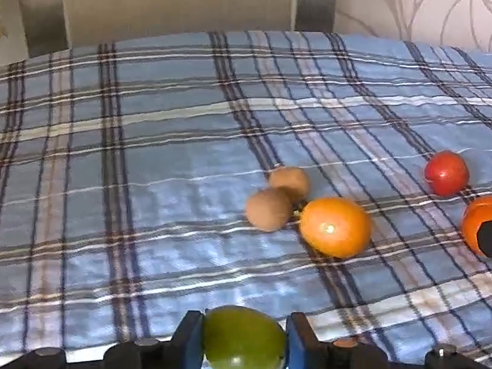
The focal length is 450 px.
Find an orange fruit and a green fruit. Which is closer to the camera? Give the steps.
Orange fruit: at (335, 224), depth ≈ 22.8 cm
Green fruit: at (245, 346), depth ≈ 14.1 cm
Depths: 14.1 < 22.8
Answer: green fruit
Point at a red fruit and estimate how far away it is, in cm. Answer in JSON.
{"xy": [448, 173], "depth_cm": 27.4}
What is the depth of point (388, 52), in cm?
46.0
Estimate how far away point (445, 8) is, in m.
0.61
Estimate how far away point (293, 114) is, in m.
0.36
